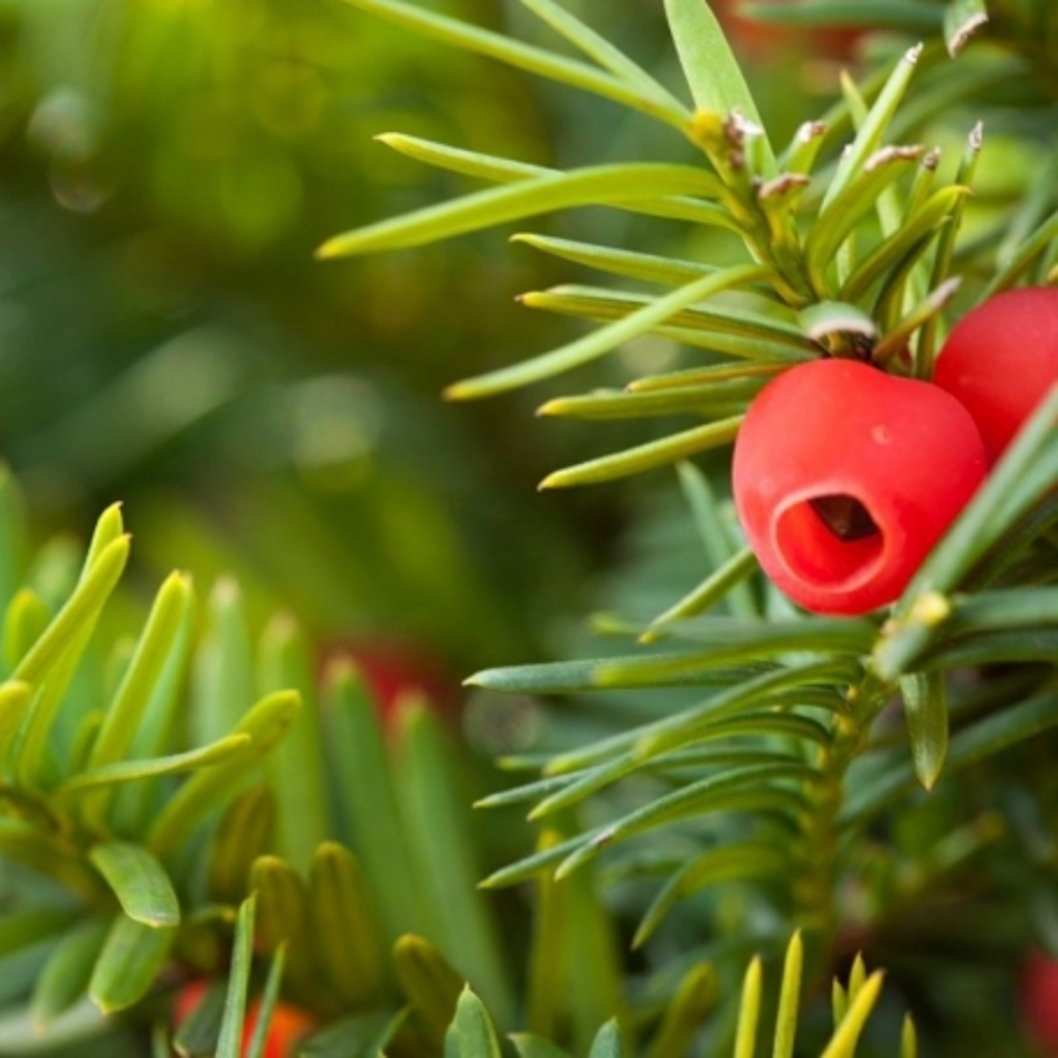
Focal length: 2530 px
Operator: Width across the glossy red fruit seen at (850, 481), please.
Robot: 0.011 metres
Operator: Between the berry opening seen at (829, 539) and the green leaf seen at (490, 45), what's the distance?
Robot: 0.028 metres
